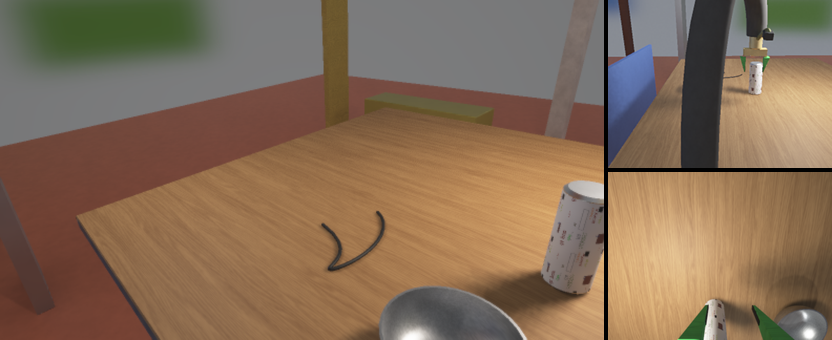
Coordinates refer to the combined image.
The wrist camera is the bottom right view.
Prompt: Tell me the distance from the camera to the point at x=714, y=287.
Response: 27.9 centimeters.

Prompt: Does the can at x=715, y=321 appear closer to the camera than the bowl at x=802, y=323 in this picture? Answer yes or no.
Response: Yes.

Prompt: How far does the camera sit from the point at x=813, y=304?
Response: 30.1 centimeters.

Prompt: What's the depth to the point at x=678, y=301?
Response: 28.5 centimeters.

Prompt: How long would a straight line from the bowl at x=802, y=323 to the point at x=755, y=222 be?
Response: 32.1 centimeters.

